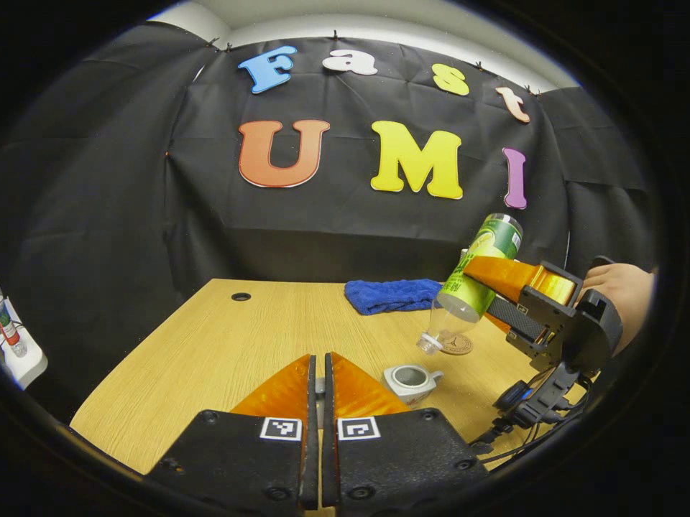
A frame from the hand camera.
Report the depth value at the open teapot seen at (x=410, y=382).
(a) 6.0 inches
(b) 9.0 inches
b
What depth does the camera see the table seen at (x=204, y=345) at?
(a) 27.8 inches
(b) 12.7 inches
b
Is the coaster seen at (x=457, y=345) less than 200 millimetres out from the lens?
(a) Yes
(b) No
b
